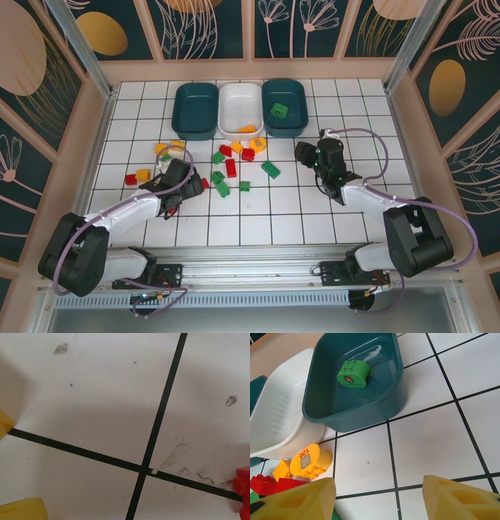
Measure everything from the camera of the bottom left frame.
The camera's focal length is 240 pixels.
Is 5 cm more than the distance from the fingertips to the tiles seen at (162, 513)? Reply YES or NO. YES.
